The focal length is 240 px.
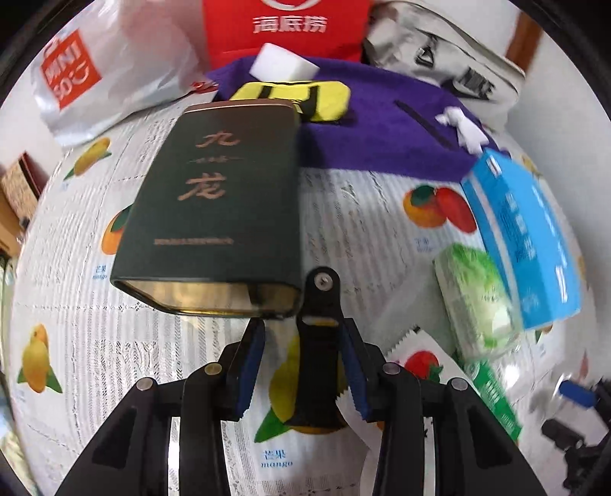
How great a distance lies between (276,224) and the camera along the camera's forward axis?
0.082 meters

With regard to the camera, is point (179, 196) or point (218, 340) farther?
point (218, 340)

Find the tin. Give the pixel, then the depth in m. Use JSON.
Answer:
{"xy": [221, 190], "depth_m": 0.086}

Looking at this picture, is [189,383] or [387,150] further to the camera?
[387,150]

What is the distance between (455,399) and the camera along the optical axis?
0.057 metres

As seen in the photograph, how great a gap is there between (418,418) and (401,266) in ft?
0.370

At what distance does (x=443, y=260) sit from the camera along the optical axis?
0.139 meters

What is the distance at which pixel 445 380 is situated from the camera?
0.101 metres

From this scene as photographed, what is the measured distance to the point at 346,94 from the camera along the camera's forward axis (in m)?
0.166

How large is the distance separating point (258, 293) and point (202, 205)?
0.132 ft

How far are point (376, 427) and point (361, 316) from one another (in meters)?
0.065

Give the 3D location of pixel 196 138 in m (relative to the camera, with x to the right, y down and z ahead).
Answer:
(-0.054, -0.065, 0.099)

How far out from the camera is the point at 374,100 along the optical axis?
0.241 metres

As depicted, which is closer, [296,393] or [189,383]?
[189,383]

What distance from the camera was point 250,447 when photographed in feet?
0.318

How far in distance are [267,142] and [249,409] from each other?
0.137 m

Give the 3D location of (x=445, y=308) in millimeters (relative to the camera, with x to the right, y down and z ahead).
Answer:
(100, 30, 139)

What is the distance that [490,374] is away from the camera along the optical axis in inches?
3.93
